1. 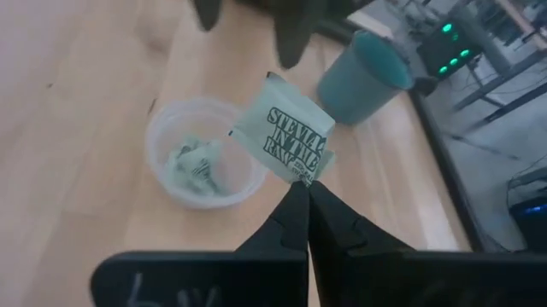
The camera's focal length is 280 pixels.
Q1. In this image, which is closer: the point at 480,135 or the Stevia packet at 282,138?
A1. Stevia packet at 282,138

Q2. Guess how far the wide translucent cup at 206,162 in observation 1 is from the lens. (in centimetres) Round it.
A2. 27

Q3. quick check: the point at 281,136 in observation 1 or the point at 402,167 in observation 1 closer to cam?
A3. point at 281,136 in observation 1

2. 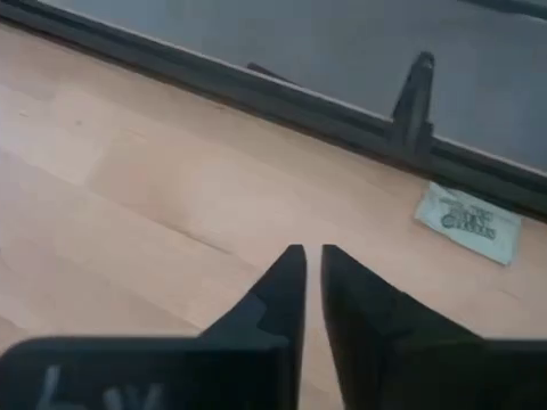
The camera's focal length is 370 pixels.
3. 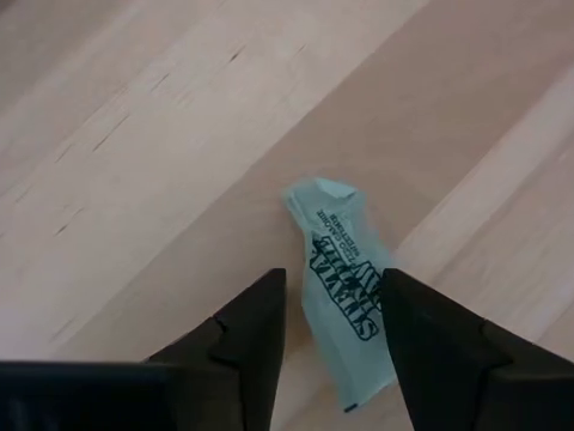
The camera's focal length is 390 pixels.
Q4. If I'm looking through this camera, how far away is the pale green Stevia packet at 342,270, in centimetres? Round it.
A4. 10

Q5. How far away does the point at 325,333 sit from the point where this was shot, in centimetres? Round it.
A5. 10

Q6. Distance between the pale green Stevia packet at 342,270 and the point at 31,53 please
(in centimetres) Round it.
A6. 11

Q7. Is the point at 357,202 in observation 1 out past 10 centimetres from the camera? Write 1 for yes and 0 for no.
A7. 1

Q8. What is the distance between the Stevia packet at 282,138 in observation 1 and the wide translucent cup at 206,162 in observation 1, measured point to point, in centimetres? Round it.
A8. 17

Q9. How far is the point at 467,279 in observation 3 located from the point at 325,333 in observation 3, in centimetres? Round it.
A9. 4

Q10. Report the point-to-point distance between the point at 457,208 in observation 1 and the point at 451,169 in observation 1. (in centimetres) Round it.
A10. 7

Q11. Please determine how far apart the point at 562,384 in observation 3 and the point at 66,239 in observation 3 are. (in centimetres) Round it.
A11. 11

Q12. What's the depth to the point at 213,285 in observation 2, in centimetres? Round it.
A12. 23

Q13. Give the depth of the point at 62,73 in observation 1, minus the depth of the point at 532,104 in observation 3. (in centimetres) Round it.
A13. 15

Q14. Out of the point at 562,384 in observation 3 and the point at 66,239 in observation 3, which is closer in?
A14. point at 562,384 in observation 3

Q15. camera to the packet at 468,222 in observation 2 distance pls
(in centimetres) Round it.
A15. 24

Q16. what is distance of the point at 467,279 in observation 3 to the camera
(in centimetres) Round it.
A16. 10

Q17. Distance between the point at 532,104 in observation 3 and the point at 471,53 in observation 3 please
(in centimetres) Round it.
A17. 2

